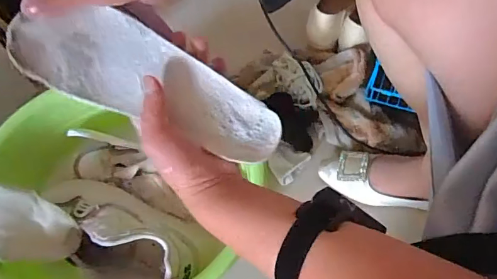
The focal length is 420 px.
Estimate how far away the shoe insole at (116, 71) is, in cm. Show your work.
Edges: (11, 21), (282, 131)
Real span: about 24.5 cm
Span in pixels = sqrt((282 - 11)^2 + (131 - 21)^2) = 292 px
Distance from the camera = focal length * real span / span in pixels = 420 * 24.5 / 292 = 35.2 cm
